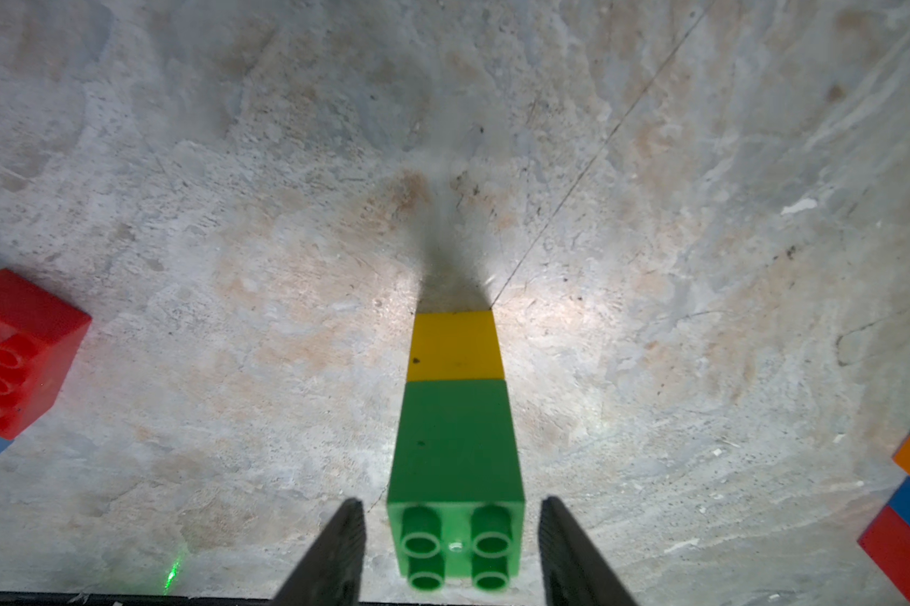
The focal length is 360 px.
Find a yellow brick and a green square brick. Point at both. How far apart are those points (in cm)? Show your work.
Yellow brick: at (455, 346), depth ≈ 12.8 cm
Green square brick: at (455, 503), depth ≈ 8.1 cm
Difference across the image ≈ 2.8 cm
Depth difference = 12.8 - 8.1 = 4.7 cm
Straight-line distance = √(difference across the image² + depth difference²) = √(2.8² + 4.7²) = 5.5 cm
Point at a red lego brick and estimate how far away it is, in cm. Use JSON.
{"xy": [28, 323], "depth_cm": 13.3}
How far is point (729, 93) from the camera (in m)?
0.111
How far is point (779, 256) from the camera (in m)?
0.137
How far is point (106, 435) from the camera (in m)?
0.183
